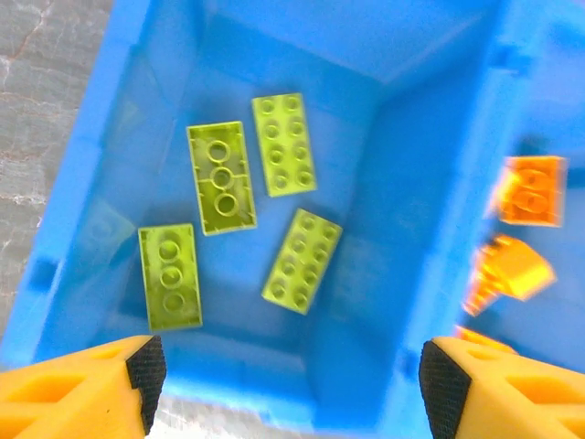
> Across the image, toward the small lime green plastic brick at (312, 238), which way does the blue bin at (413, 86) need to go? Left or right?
left
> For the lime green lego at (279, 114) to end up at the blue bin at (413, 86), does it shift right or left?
right
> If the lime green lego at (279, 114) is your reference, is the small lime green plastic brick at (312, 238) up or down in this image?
down
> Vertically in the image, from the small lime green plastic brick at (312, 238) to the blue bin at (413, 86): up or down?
up
